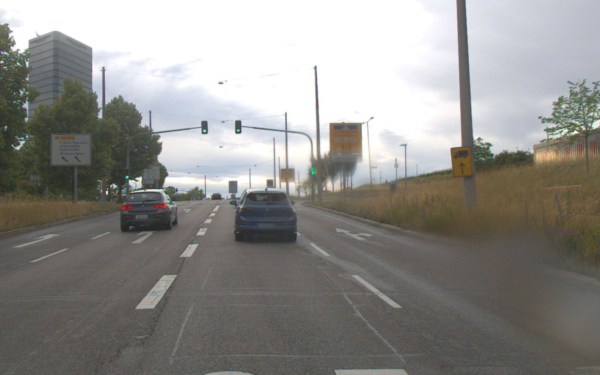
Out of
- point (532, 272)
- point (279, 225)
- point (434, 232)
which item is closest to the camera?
point (532, 272)

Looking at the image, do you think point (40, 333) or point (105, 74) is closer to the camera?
point (40, 333)

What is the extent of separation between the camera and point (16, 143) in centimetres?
2597

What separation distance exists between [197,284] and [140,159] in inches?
2002

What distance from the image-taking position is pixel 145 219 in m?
21.2

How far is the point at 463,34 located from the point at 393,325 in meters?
15.3

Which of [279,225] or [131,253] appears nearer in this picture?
[131,253]

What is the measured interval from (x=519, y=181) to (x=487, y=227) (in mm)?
18978

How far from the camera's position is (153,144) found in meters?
60.0

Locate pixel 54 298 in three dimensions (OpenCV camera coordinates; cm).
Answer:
(-345, 150, 886)

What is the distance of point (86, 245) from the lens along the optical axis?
56.2 feet

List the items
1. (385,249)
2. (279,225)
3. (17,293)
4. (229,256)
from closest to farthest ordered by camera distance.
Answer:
1. (17,293)
2. (229,256)
3. (385,249)
4. (279,225)

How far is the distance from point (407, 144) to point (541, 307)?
38959 millimetres

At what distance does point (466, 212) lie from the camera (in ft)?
62.2

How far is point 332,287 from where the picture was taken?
9.73 m

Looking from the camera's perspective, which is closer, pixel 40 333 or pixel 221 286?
pixel 40 333

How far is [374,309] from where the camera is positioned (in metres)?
8.02

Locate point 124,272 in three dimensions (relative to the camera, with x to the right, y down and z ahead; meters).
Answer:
(-3.22, 1.49, 11.57)

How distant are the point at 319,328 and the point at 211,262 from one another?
633cm

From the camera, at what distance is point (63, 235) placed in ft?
71.6

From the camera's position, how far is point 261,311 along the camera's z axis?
25.7ft

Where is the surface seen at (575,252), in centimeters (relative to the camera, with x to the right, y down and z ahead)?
(490, 110, 1142)

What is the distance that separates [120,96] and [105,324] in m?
55.9
